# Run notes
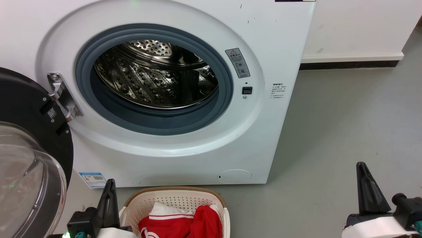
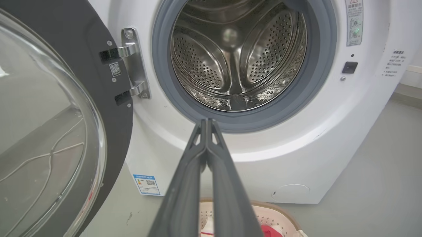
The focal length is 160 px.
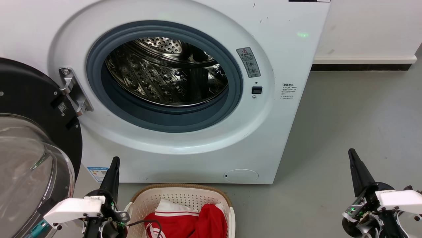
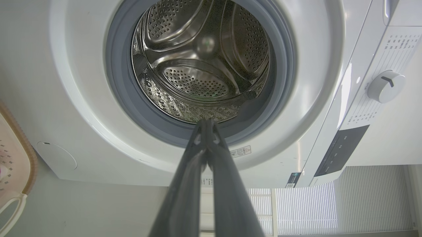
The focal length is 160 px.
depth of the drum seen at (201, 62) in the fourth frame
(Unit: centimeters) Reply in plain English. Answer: It's roughly 67.4 centimeters from the lens.
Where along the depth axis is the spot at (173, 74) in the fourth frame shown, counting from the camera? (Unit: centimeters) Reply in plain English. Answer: The camera is 70.8 centimeters from the spot at (173, 74) in the fourth frame shown.
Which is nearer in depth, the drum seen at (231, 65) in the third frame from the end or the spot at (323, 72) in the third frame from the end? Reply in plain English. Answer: The nearer one is the spot at (323, 72) in the third frame from the end.
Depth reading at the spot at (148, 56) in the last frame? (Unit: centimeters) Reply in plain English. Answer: 66.7 centimeters from the camera.
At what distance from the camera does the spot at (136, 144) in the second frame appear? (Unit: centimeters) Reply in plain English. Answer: About 43.2 centimeters from the camera.
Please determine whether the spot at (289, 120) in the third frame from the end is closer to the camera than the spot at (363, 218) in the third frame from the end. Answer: yes
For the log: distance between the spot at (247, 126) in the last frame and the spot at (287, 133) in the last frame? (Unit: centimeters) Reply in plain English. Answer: roughly 9.0 centimeters
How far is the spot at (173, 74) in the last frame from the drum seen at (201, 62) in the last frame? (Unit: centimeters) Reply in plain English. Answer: The distance is about 13.5 centimeters.
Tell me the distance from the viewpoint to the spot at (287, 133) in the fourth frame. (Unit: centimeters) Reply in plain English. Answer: It's 35.9 centimeters away.
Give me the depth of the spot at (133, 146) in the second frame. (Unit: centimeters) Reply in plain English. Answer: It's roughly 43.6 centimeters from the lens.
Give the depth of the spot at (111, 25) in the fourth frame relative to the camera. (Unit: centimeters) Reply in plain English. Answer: 26.3 centimeters.
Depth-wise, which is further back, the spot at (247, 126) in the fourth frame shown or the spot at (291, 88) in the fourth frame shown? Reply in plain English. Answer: The farther one is the spot at (247, 126) in the fourth frame shown.
